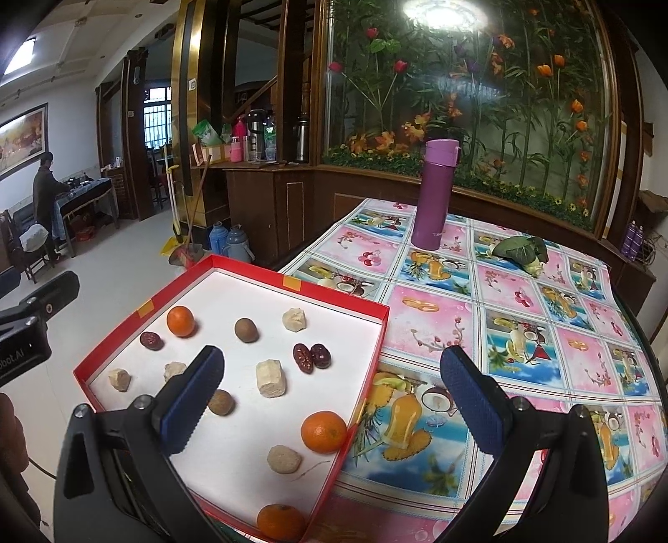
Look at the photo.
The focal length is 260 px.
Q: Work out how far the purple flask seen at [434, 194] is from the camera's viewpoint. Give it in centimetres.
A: Depth: 43.2 cm.
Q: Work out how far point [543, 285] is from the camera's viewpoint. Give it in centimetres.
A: It's roughly 39.0 cm from the lens.
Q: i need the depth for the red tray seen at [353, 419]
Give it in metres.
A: 0.182 m.
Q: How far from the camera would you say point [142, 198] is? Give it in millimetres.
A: Close to 2736 mm.
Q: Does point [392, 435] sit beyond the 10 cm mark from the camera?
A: Yes.
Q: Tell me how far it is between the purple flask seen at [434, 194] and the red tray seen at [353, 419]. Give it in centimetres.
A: The distance is about 40.3 cm.
